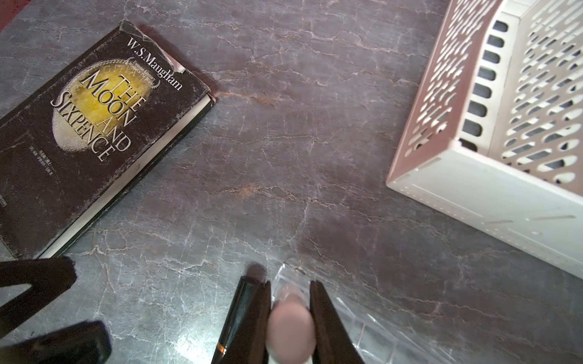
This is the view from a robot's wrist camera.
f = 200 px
Operator: how far is it the white lipstick at pixel (x=291, y=328) to the spot at (x=436, y=220)
(in inches) Tell me briefly.
Robot: About 7.4 inches.
Operator: Quick sanity check: the dark book at pixel (x=94, y=132) more than 4 inches out from the camera? Write 1 for yes and 0 for no.
Robot: 1
Operator: What's the distance to the spot at (x=436, y=220) from the camera position in inches? Tell me briefly.
Robot: Estimated at 7.7 inches.
Operator: what is distance between the spot at (x=95, y=326) and the spot at (x=297, y=127)
(in inches) Tell me briefly.
Robot: The distance is about 7.8 inches.
